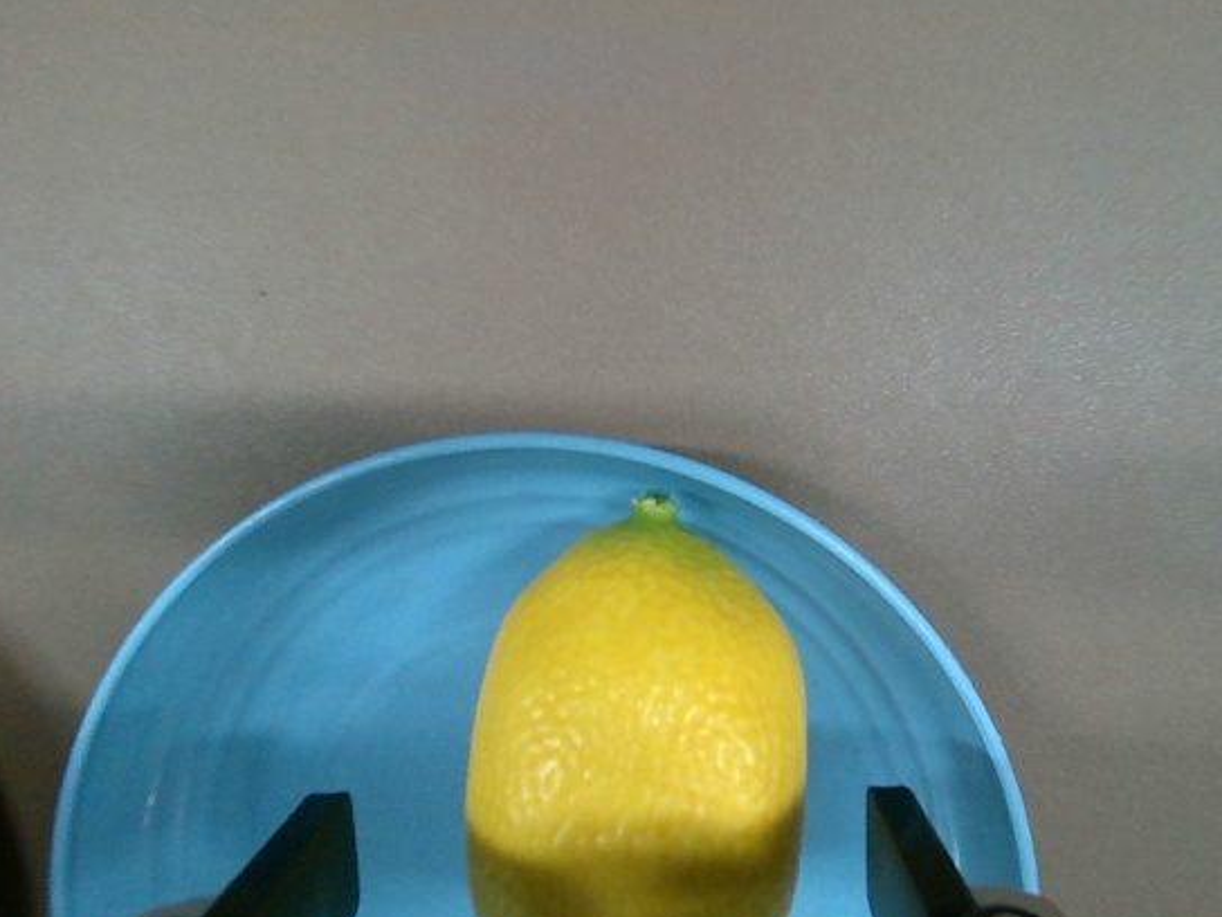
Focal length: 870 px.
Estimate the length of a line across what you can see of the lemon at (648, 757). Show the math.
True size ≈ 5.6 cm
Opposite edges: (470, 757), (807, 757)
Size in pixels = 807 - 470 = 337 px
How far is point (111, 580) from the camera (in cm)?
19.8
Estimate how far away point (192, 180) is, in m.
0.190
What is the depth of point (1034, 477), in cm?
18.5
